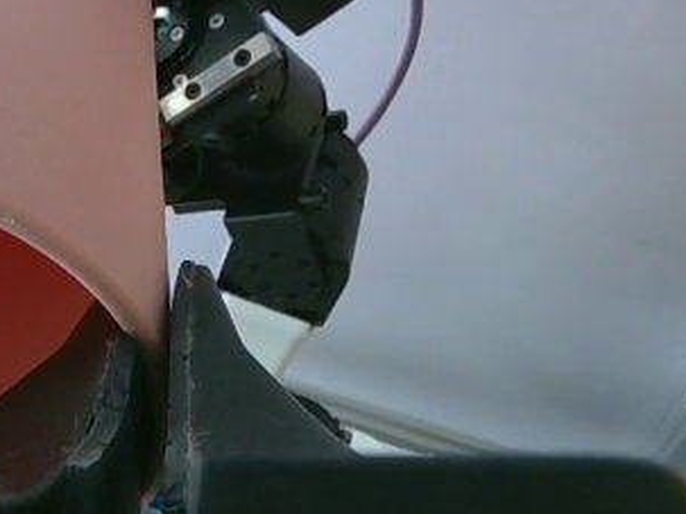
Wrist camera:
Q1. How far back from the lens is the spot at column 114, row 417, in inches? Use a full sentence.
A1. The spot at column 114, row 417 is at a depth of 3.3 in.

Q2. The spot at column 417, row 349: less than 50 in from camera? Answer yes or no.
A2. Yes

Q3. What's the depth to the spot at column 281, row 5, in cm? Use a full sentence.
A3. Along the camera's viewing axis, the spot at column 281, row 5 is 24.8 cm out.

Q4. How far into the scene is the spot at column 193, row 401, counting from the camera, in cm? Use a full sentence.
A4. The estimated depth of the spot at column 193, row 401 from the camera is 8.9 cm.

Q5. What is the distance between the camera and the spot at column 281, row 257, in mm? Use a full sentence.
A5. The range from the camera to the spot at column 281, row 257 is 411 mm.

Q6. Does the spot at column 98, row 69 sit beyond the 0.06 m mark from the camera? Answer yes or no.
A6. Yes

